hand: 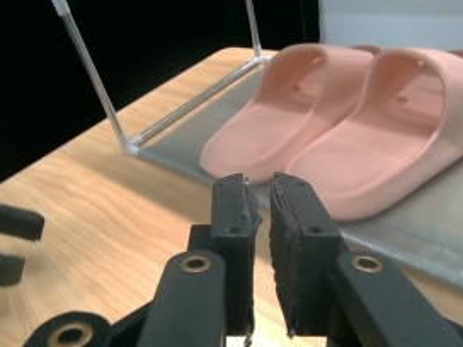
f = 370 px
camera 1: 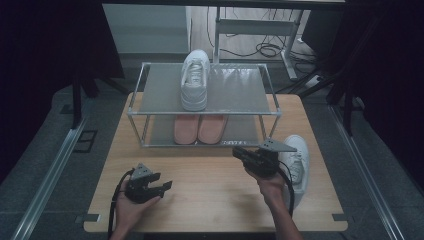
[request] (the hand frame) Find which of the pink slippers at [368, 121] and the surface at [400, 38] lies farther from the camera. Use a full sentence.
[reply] Given the pink slippers at [368, 121] and the surface at [400, 38], the farther one from the lens is the surface at [400, 38].
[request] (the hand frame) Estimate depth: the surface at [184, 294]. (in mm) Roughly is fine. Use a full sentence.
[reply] The surface at [184, 294] is at a depth of 62 millimeters.
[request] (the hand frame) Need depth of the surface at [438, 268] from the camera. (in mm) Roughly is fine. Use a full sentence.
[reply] Relative to the camera, the surface at [438, 268] sits at a depth of 233 millimeters.
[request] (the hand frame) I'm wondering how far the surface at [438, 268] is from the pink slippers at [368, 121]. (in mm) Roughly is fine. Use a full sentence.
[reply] Between the pink slippers at [368, 121] and the surface at [438, 268], the distance is 143 millimeters.
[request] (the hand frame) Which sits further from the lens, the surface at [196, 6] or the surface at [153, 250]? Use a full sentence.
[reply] Between the surface at [153, 250] and the surface at [196, 6], the object deeper in the scene is the surface at [196, 6].
